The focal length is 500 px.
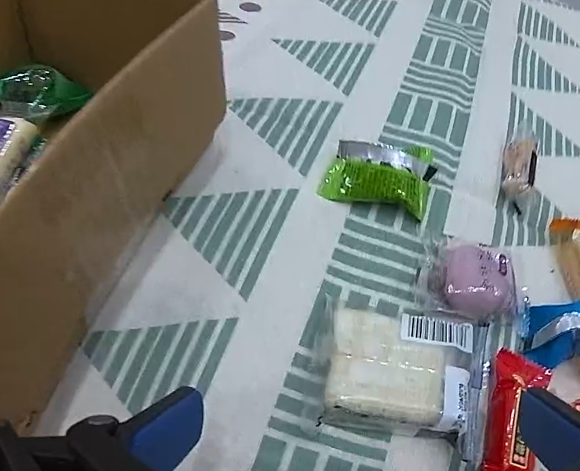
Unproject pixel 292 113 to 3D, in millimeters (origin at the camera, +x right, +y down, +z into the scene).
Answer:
(0, -76, 301)

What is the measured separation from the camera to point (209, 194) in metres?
0.264

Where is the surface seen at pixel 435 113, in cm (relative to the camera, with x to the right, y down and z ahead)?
(9.7, -8.5, 32.0)

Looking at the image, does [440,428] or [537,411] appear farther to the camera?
[440,428]

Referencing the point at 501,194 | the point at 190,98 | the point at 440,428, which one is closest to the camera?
the point at 440,428

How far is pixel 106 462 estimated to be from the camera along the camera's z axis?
3.05 inches

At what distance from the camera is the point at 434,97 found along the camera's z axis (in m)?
0.330

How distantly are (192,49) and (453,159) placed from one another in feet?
0.586

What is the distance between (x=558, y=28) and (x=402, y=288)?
358mm

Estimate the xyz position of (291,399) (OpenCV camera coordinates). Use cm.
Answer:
(0.0, 7.2, 20.8)

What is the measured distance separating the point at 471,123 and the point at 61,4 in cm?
27.4

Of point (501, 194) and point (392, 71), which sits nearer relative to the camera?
point (501, 194)

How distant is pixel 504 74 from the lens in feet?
1.160

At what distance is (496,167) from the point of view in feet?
0.976

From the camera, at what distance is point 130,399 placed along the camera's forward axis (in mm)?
201

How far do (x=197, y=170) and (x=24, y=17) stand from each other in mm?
155

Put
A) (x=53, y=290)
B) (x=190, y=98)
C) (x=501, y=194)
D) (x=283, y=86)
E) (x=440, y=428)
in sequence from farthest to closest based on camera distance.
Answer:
1. (x=283, y=86)
2. (x=501, y=194)
3. (x=190, y=98)
4. (x=440, y=428)
5. (x=53, y=290)

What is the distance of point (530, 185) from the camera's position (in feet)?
0.890

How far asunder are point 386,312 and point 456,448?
7.5 cm

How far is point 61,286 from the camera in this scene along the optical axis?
6.63 inches

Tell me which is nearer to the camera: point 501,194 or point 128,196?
point 128,196

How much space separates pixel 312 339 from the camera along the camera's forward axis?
0.225m

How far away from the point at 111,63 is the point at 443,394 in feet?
0.798
